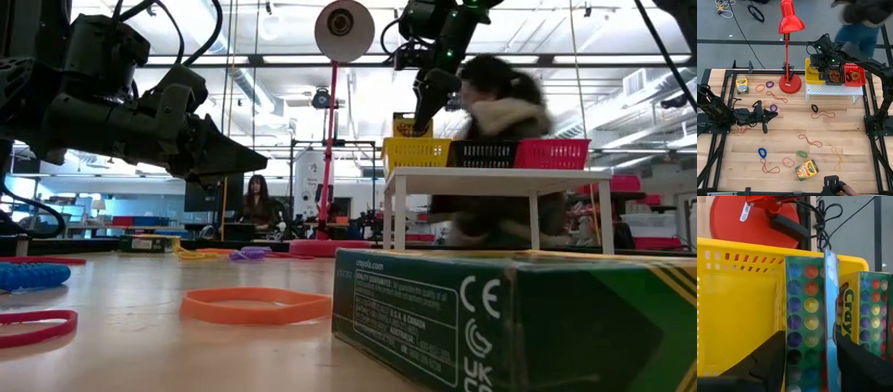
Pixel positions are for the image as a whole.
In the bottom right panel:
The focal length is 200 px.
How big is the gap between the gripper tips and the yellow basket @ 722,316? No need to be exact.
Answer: 10 cm
